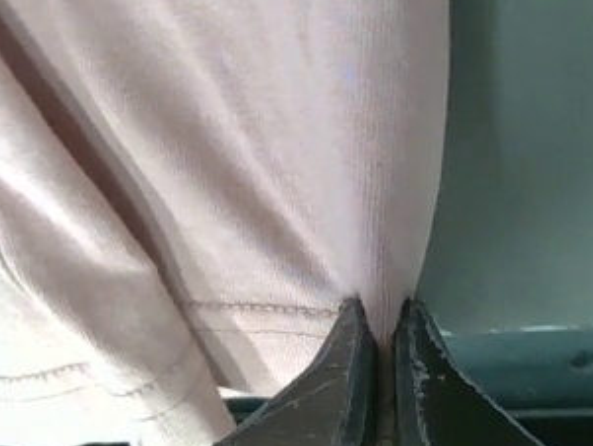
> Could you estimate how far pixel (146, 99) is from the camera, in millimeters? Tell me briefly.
Along the camera's viewing axis, pixel (146, 99) is 142 millimeters out.
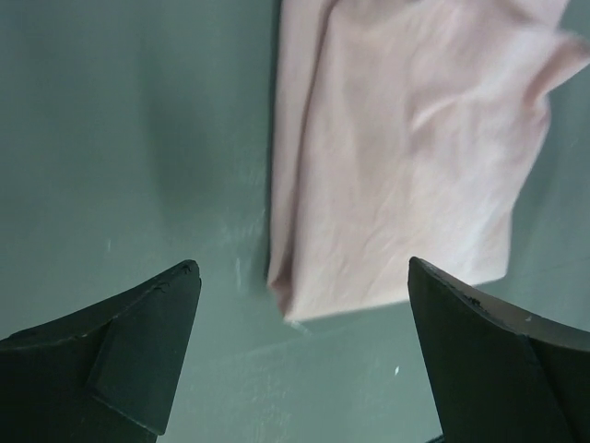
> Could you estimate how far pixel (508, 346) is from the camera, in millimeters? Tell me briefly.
Along the camera's viewing axis, pixel (508, 346) is 75 millimeters out.
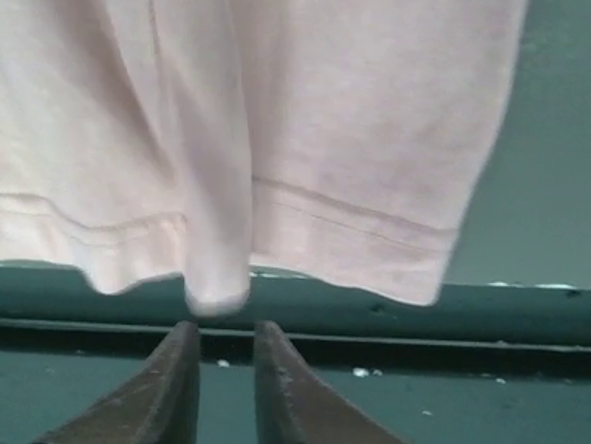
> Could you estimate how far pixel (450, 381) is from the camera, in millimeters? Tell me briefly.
Along the camera's viewing axis, pixel (450, 381) is 233 millimeters out.
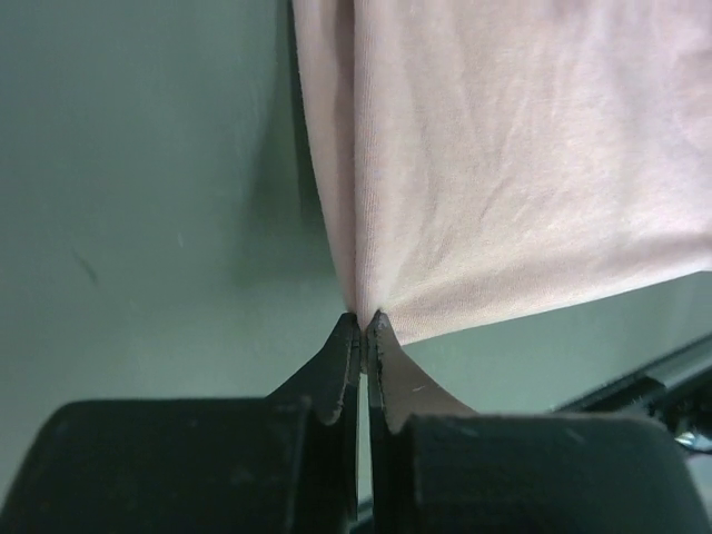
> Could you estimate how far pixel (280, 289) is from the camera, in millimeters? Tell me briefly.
Along the camera's viewing axis, pixel (280, 289) is 169 millimeters out.
